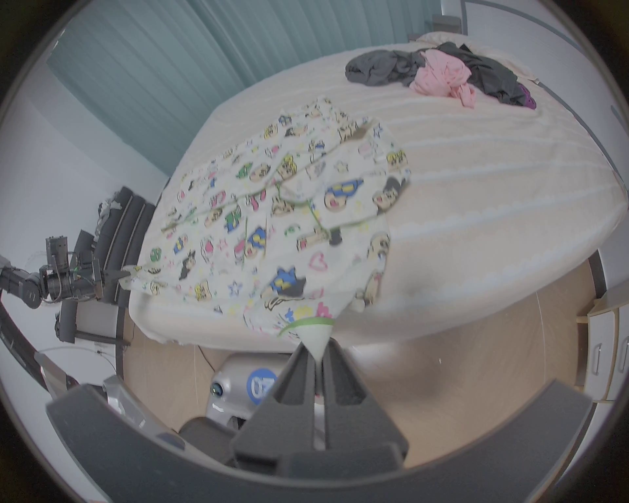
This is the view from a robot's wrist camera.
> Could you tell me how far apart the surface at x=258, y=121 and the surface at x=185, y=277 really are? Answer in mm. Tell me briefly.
Straight line: 511 mm.
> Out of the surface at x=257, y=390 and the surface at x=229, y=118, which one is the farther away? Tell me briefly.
The surface at x=229, y=118.
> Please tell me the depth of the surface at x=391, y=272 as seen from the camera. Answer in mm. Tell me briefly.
Looks like 176 mm.
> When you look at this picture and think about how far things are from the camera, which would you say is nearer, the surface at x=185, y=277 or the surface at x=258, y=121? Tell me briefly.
the surface at x=185, y=277
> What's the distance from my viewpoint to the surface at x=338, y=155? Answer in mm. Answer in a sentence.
It's roughly 255 mm from the lens.
